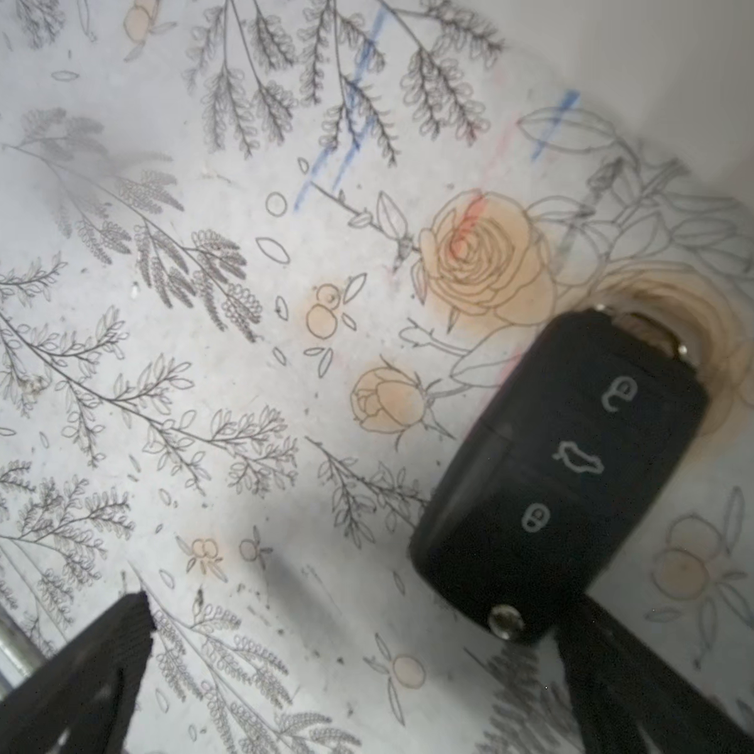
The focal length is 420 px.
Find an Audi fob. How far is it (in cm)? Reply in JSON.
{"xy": [580, 438], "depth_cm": 8.2}
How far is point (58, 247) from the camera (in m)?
0.137
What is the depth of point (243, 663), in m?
0.124
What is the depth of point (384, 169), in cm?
10.6
